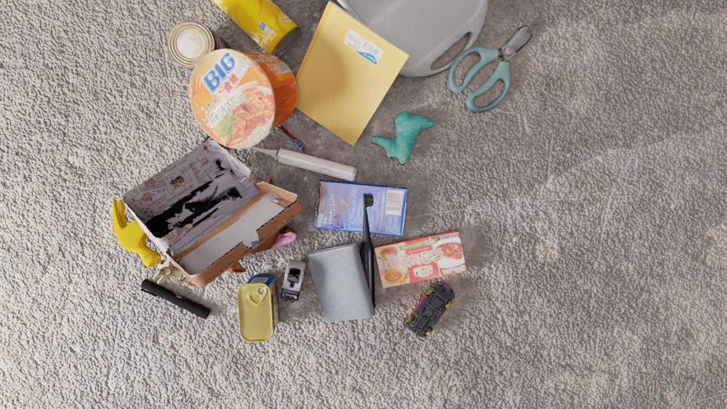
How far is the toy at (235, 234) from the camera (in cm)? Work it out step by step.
Edges: (185, 279), (296, 195)
Actual size parallel to the image plane ≈ 23.7 cm
Apparent size = √((296 − 185)² + (279 − 195)²) = 139 px
Focal length ≈ 520 px
Depth = focal length × actual size / apparent size = 520 × 23.7 / 139 = 88.7 cm
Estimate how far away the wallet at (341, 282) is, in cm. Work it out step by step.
Edges: (332, 247), (352, 319)
Actual size parallel to the image plane ≈ 13.2 cm
Apparent size = √((352 − 332)² + (319 − 247)²) = 75 px
Depth = focal length × actual size / apparent size = 520 × 13.2 / 75 = 91.5 cm
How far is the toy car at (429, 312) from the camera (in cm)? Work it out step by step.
Edges: (447, 284), (413, 332)
Actual size parallel to the image plane ≈ 10.6 cm
Apparent size = √((447 − 413)² + (332 − 284)²) = 59 px
Depth = focal length × actual size / apparent size = 520 × 10.6 / 59 = 93.4 cm
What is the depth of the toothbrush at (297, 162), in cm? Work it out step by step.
Edges: (250, 147), (355, 175)
Actual size parallel to the image plane ≈ 19.0 cm
Apparent size = √((355 − 250)² + (175 − 147)²) = 109 px
Depth = focal length × actual size / apparent size = 520 × 19.0 / 109 = 90.6 cm
